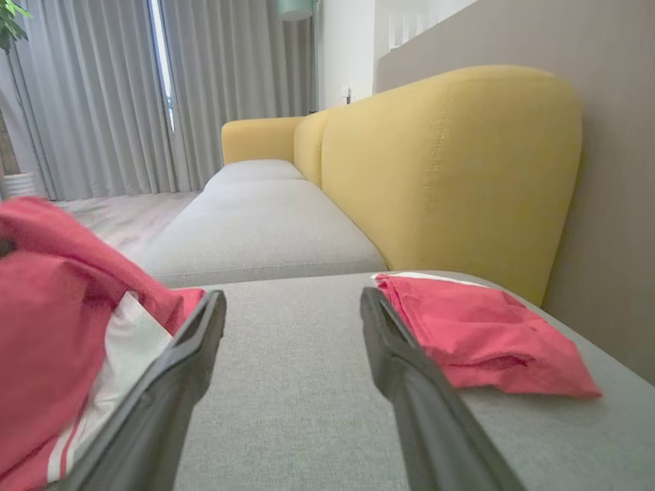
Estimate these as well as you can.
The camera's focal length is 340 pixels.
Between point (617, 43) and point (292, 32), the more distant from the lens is point (292, 32).
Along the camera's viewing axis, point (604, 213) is 0.63 metres out.
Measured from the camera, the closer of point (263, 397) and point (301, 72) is point (263, 397).
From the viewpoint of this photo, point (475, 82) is 0.60 metres away.
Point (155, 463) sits 0.05 metres from the camera.
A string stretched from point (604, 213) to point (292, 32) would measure 3.46 metres.
